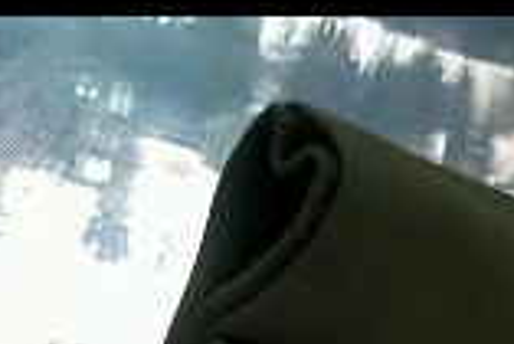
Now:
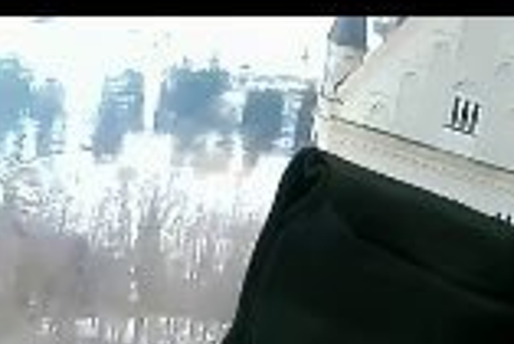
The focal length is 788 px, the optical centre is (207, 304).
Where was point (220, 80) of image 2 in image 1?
out of view
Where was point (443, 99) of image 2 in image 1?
out of view
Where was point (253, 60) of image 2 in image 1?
out of view
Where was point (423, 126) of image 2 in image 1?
out of view
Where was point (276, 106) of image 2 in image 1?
out of view
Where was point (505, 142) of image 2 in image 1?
out of view
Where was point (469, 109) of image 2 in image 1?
out of view
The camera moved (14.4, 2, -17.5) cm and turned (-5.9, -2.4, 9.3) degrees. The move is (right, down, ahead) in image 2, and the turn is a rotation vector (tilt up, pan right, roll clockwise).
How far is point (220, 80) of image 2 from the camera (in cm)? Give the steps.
Same point in image 1: out of view, so can't triangulate
Estimated depth ≈ 39.2 cm
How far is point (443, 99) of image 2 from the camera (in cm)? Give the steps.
Same point in image 1: out of view, so can't triangulate
Estimated depth ≈ 43.6 cm
